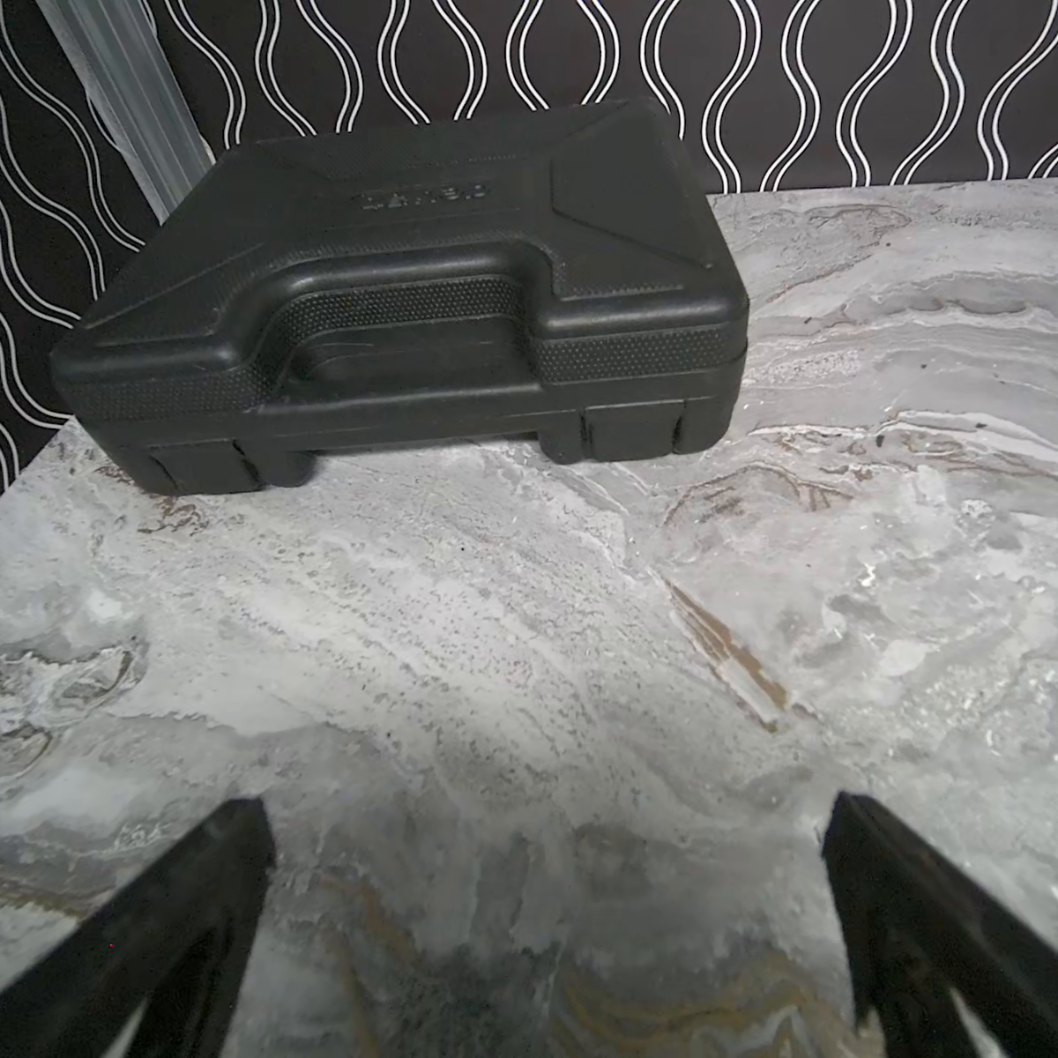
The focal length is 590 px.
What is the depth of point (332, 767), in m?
0.163
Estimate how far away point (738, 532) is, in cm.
20.1
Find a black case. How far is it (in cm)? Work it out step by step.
Location: (468, 277)
Opposite edges: (60, 342), (735, 269)
Size in the image = sqrt((735 - 60)**2 + (342 - 269)**2) = 679 px
True size ~ 23.3 cm
Depth = focal length * true size / size in the image = 590 * 23.3 / 679 = 20.2 cm
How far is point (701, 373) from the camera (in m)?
0.187
